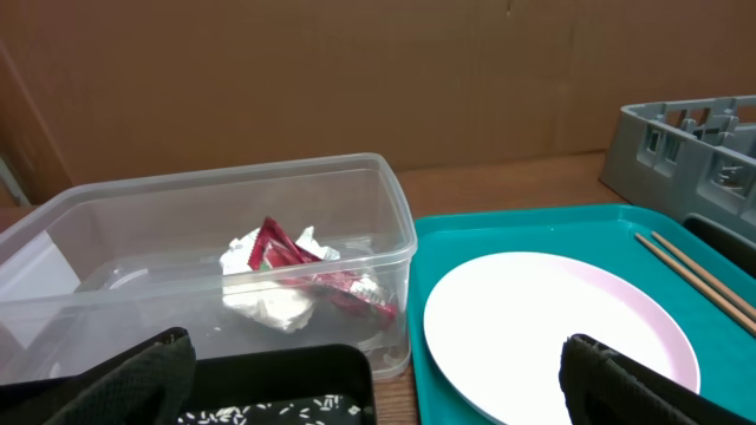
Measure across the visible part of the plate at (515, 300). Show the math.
Real size ≈ 18.3 cm
Edge pixels: (425, 338), (686, 338)
Apparent size = 686 - 425 = 261 px
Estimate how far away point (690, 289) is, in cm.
33.9
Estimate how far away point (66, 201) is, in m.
0.35
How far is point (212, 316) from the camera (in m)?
0.25
